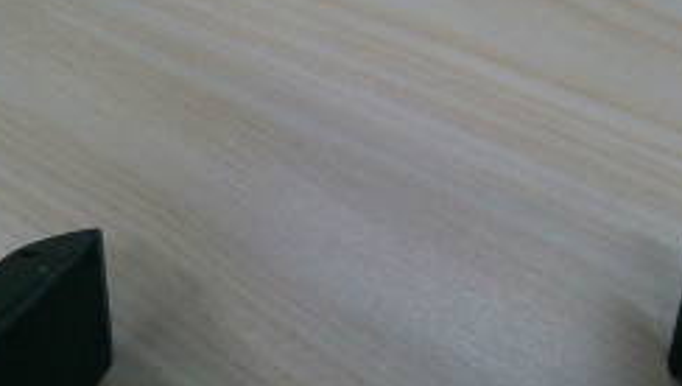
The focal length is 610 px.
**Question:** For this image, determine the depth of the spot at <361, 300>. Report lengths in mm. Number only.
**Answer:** 104

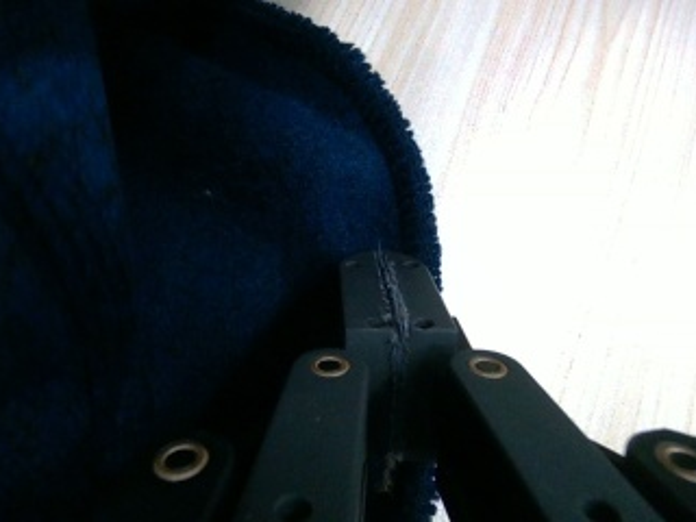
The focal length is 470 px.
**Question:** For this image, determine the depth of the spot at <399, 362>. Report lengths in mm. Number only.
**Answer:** 78

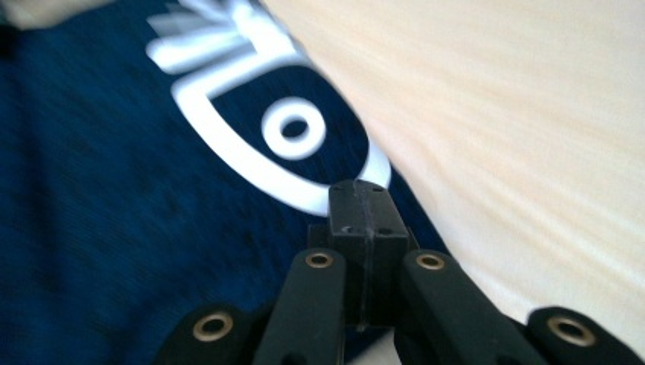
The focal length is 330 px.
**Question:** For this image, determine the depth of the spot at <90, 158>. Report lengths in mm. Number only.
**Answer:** 172

